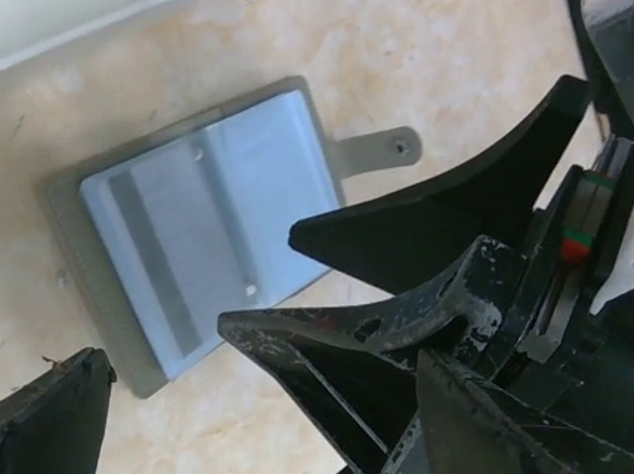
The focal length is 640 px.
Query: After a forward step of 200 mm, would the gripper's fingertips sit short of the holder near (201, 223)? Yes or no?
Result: No.
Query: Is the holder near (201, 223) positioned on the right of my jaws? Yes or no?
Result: No.
